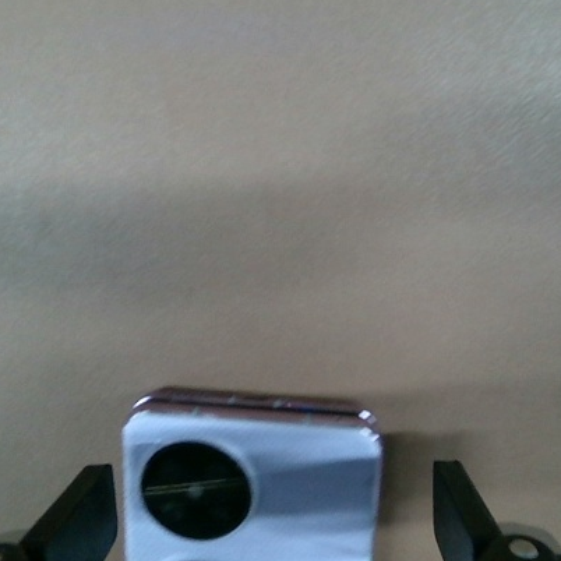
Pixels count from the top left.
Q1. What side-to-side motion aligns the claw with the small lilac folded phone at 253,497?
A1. Left by 0.6 cm.

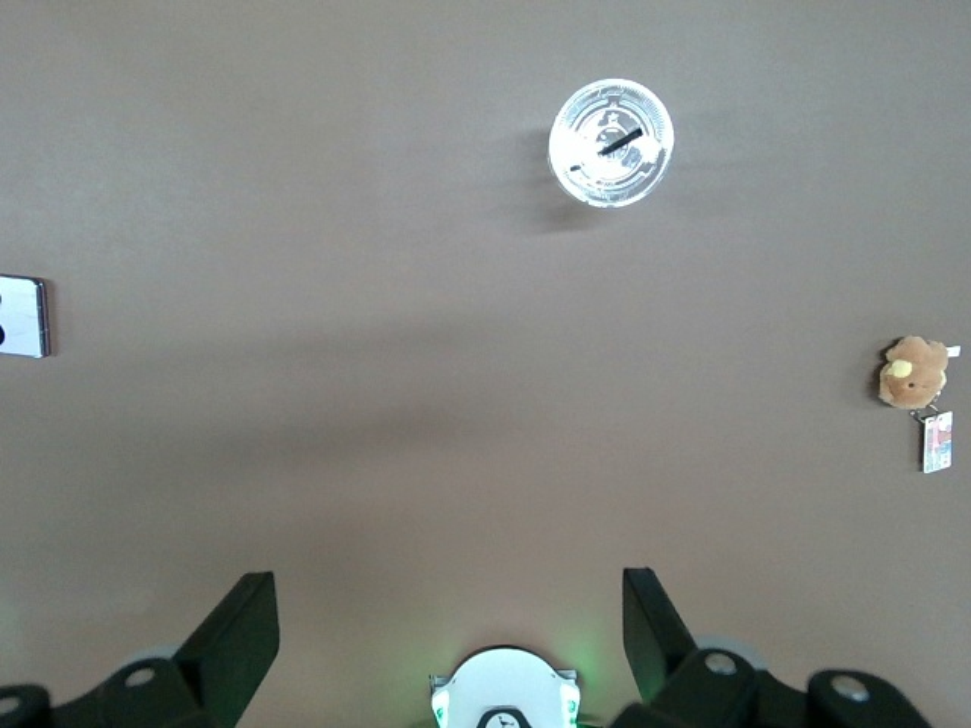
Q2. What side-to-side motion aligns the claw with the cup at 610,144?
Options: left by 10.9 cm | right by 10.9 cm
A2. right by 10.9 cm

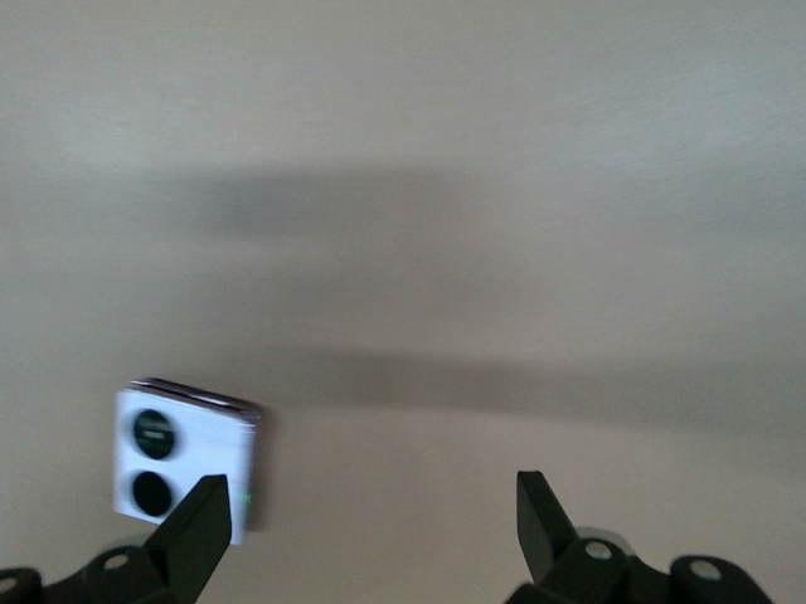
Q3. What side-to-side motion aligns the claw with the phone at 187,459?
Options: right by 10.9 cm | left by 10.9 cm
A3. left by 10.9 cm

